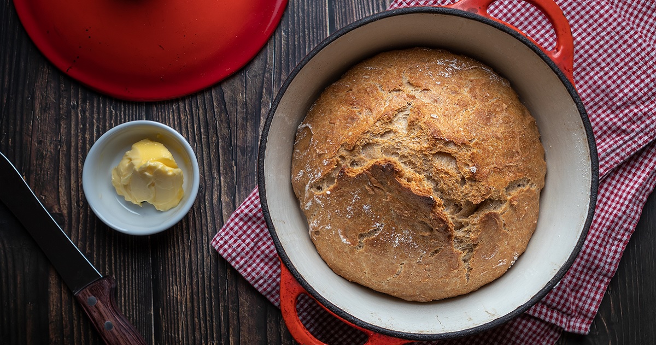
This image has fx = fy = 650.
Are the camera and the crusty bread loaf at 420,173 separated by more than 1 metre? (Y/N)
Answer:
N
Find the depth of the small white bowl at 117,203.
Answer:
I'd estimate 0.540 metres.
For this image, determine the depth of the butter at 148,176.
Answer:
Approximately 0.511 metres.
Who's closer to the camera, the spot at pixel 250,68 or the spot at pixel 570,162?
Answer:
The spot at pixel 570,162 is in front.
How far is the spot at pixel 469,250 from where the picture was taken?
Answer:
Around 0.455 metres.
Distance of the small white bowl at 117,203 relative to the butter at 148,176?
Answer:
Straight line: 0.050 metres.
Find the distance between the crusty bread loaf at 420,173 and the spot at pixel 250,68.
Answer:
Estimated: 0.186 metres.
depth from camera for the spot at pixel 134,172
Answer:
Maybe 0.513 metres.
